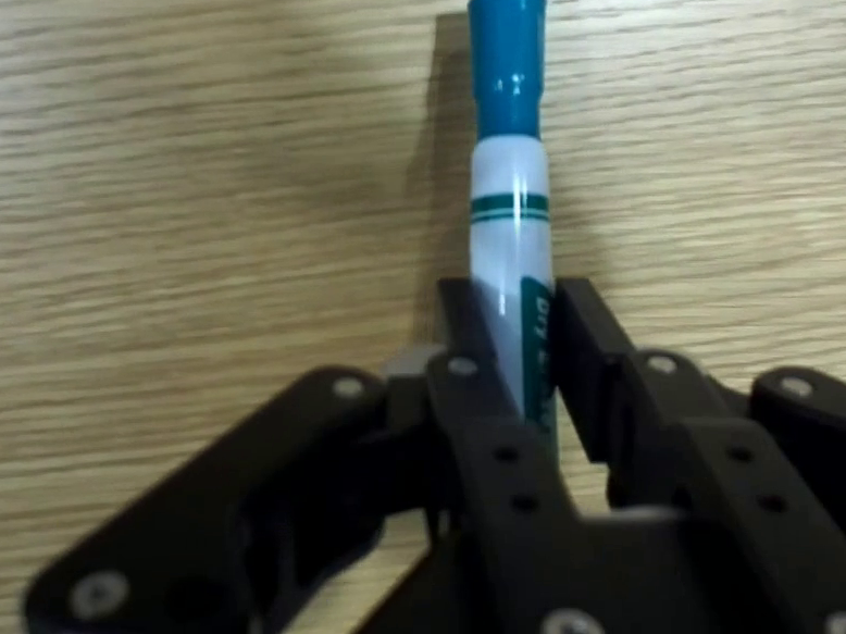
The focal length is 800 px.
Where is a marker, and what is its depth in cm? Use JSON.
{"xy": [508, 244], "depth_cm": 16.9}
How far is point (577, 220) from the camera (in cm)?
21.3
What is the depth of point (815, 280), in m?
0.218
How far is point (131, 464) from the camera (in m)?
0.224
